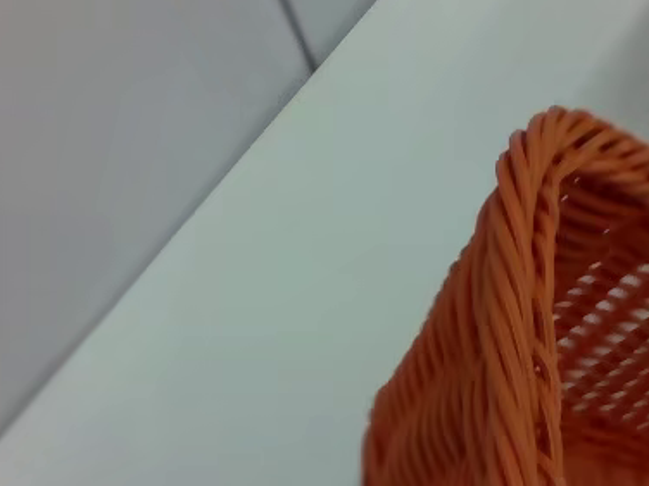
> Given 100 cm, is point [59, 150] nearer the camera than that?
yep
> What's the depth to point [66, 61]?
40.5 cm
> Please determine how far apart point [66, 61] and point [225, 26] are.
8.6 cm
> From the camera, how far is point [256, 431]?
42.2 cm
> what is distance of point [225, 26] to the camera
46.6 cm
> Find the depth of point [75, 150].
42.7 cm
